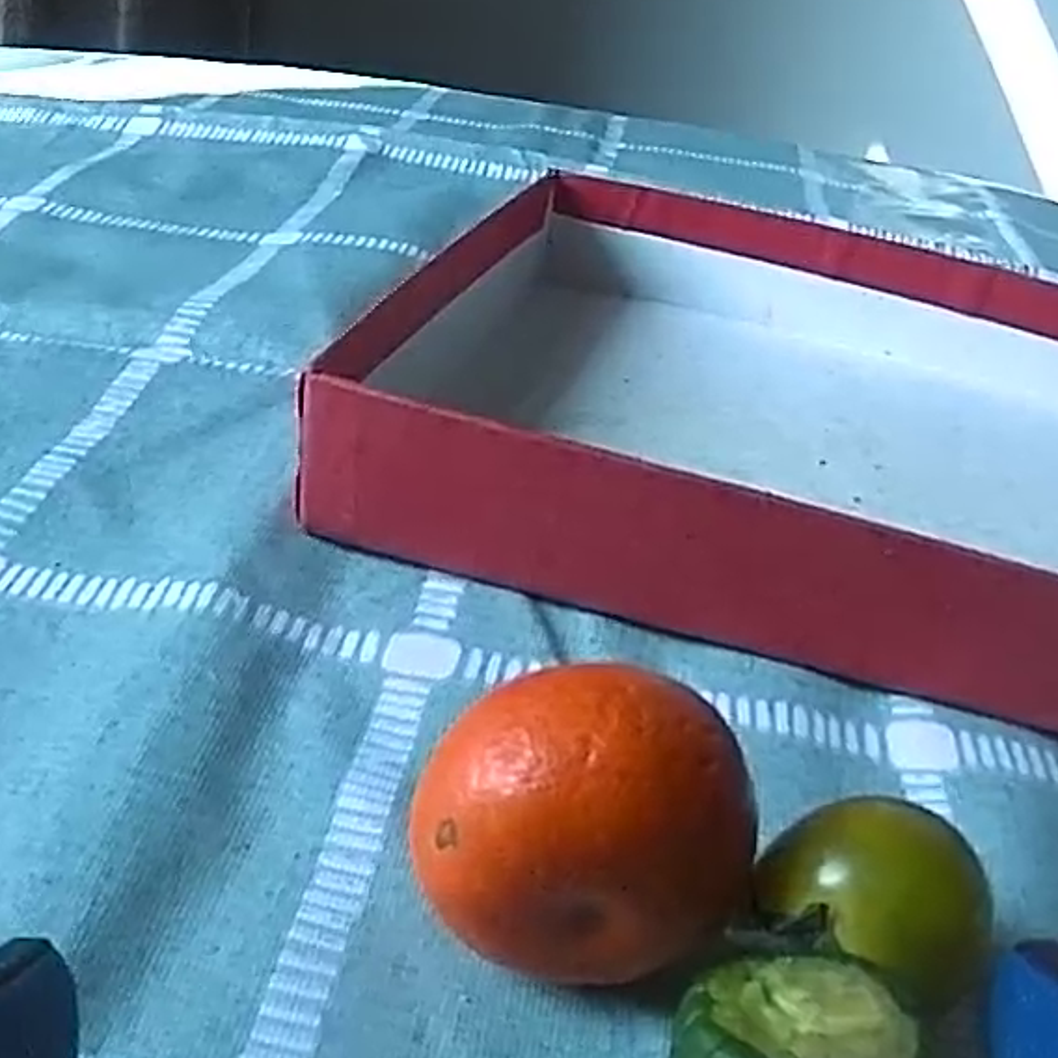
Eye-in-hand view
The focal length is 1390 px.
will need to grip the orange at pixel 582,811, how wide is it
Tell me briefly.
Width-wise, the orange at pixel 582,811 comes in at 4.3 centimetres.

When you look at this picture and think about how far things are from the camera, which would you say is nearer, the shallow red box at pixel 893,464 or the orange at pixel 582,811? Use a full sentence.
Out of the shallow red box at pixel 893,464 and the orange at pixel 582,811, closest to the camera is the orange.

